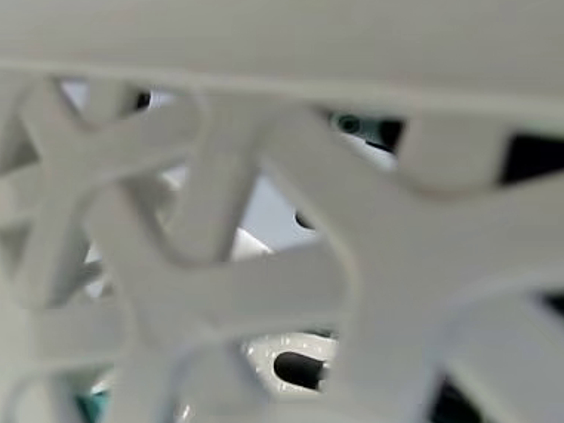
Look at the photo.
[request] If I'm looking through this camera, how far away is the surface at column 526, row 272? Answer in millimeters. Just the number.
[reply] 64
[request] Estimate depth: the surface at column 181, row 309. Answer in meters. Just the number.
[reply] 0.114
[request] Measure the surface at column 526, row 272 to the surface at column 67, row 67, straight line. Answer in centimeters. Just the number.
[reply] 11.8
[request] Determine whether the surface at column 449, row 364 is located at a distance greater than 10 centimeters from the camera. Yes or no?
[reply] no
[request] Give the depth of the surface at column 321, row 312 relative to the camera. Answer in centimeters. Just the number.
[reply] 7.0
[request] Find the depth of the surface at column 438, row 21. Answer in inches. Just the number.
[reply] 3.6
